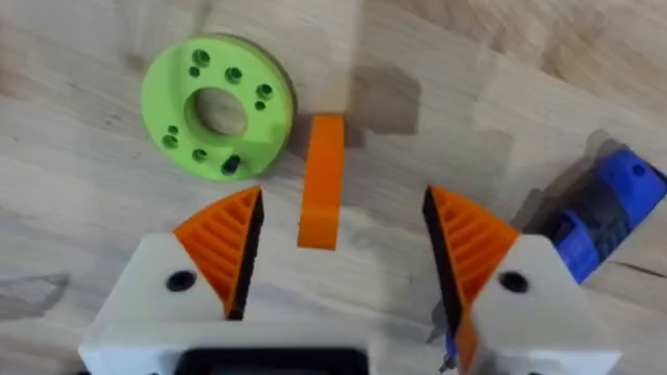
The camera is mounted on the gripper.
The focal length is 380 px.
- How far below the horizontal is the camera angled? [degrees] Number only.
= 60
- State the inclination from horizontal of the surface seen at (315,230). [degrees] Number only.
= 9
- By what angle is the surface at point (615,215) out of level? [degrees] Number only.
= 17
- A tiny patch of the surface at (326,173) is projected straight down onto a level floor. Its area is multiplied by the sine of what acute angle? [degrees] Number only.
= 18
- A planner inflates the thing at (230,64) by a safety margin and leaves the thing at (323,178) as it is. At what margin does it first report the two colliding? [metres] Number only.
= 0.012
